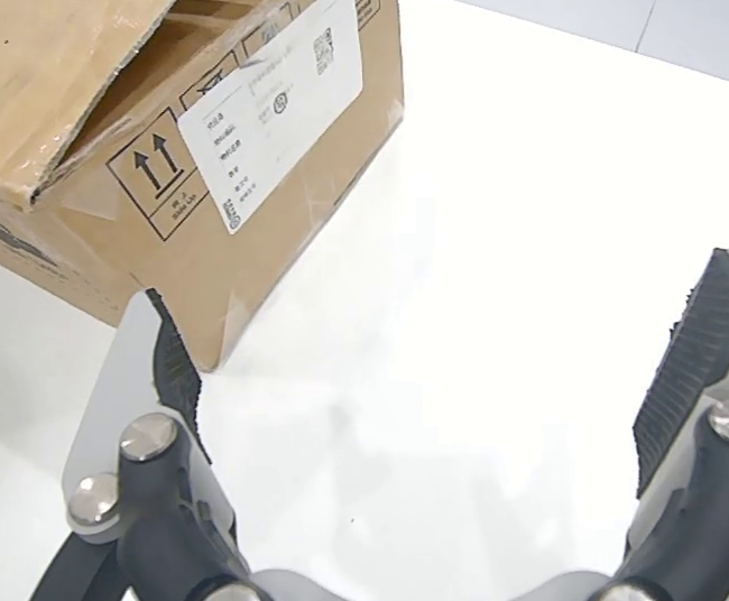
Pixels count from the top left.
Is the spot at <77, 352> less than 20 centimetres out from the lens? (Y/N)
N
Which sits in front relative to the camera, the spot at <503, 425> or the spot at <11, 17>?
Looks like the spot at <11, 17>.
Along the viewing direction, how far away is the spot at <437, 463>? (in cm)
Close to 29.3 centimetres.
